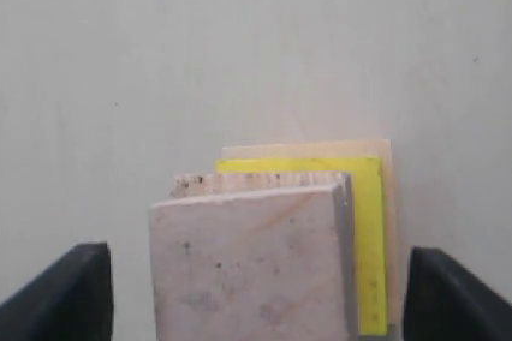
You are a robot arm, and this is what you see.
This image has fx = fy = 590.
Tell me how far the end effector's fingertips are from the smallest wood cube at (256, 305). 0.2 in.
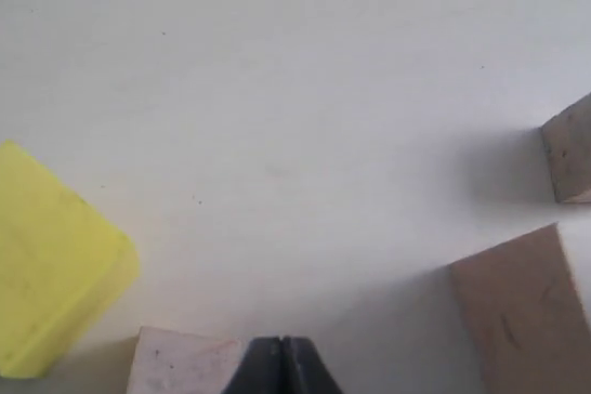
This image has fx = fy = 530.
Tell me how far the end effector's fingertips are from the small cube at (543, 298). 5.6 in.
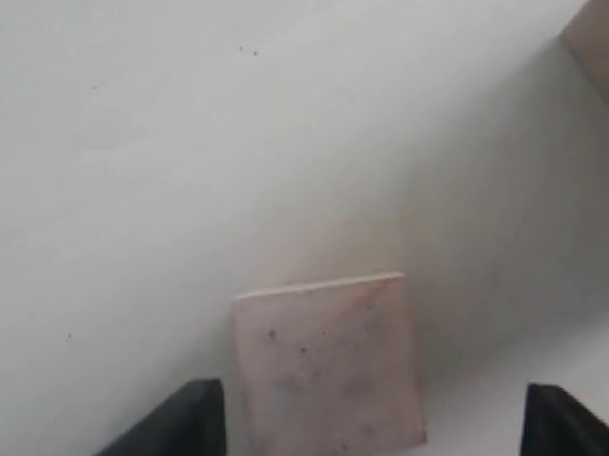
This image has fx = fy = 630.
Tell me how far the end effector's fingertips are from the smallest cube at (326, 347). 1.1 in.
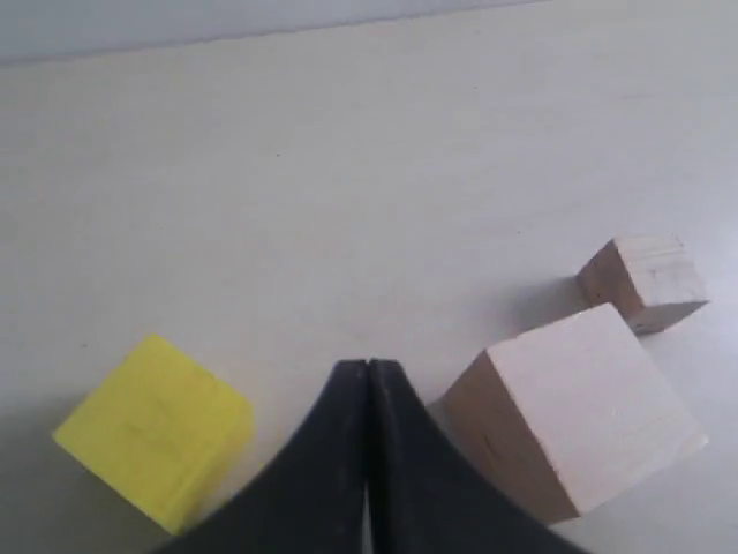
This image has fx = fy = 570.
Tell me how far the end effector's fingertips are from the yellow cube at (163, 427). 6.4 in.
